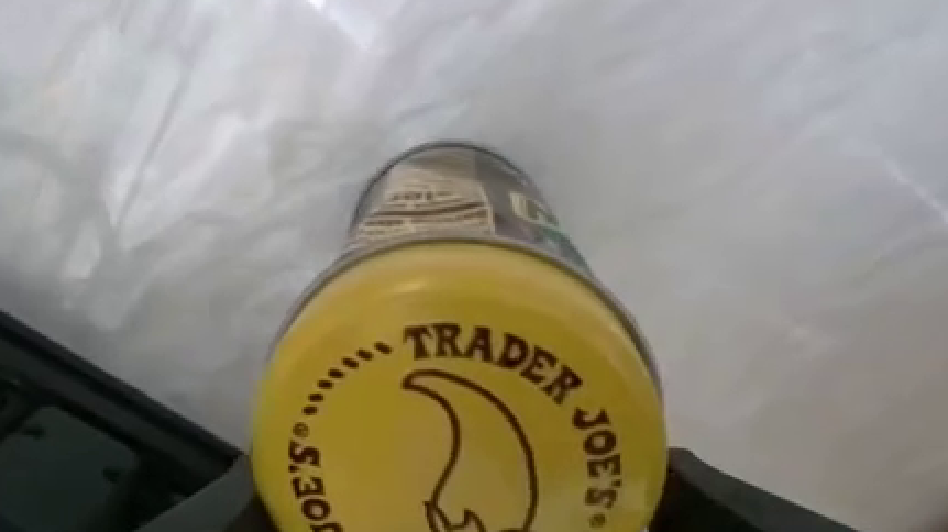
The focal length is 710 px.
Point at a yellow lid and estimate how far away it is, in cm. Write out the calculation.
Position in the image: (460, 462)
Edge pixels: (256, 433), (665, 433)
Span in the image = 665 − 256 = 409 px
Real span ≈ 4.6 cm
Depth = focal length × real span / span in the image = 710 × 4.6 / 409 = 8.0 cm
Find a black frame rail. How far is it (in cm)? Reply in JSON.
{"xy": [91, 381], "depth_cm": 19.5}
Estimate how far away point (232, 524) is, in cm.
8.0
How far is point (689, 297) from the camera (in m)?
0.183
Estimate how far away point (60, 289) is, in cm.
19.6
